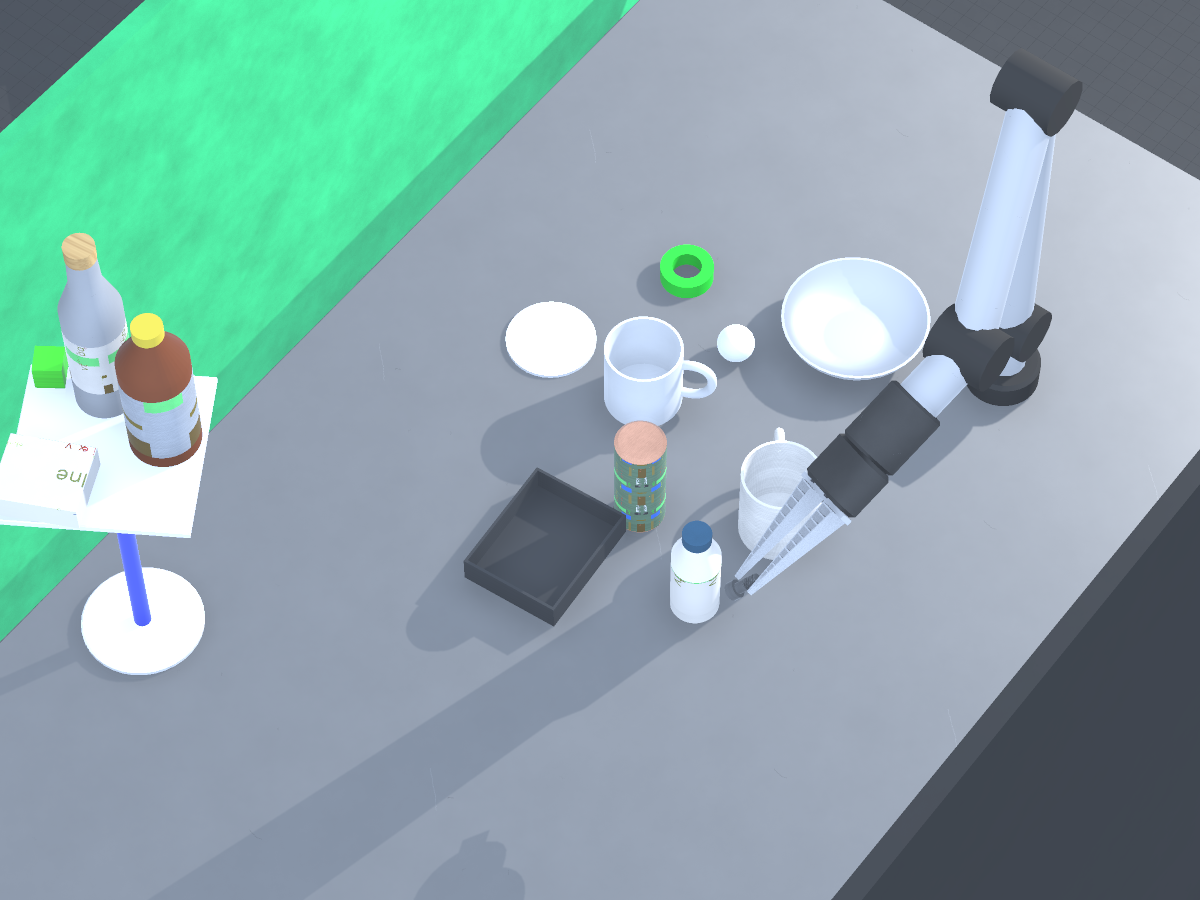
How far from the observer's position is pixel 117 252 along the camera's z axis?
12.352 feet

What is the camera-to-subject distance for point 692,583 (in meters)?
3.750

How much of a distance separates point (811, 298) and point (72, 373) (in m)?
0.874

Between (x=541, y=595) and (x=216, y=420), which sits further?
(x=216, y=420)

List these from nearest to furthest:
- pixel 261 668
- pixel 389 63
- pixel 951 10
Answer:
pixel 261 668 < pixel 389 63 < pixel 951 10

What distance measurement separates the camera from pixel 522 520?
12.725ft

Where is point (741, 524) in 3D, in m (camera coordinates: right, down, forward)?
(0.144, 0.076, 3.848)

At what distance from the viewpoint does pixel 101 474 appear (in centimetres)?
353.3

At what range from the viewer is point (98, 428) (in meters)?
3.562

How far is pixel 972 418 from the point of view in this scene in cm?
395.2

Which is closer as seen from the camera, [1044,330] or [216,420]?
[1044,330]

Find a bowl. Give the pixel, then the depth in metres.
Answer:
(855,318), 4.019 metres

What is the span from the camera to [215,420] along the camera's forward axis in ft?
13.606

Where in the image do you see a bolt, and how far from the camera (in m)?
(739, 587), 3.620 m

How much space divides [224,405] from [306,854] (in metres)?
0.663

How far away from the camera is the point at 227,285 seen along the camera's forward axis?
157.49 inches

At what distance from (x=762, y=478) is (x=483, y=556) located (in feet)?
0.973

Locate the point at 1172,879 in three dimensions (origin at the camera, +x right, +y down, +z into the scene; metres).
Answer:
(0.648, 0.486, 4.276)

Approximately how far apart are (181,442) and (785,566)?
1.919ft
